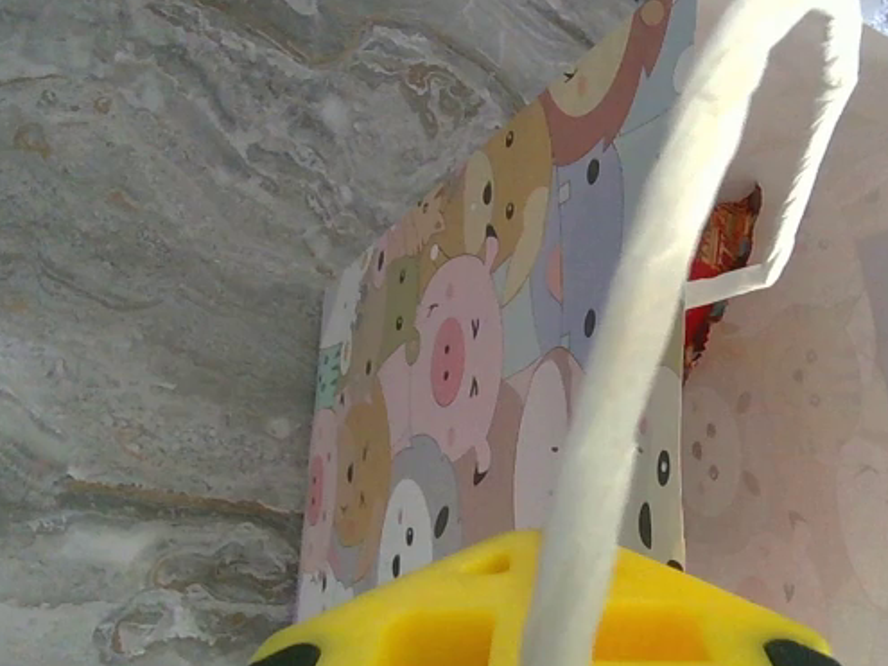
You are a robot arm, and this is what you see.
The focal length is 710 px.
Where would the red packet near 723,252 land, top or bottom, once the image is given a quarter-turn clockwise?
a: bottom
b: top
a
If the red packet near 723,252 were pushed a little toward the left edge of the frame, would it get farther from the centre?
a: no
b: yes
a
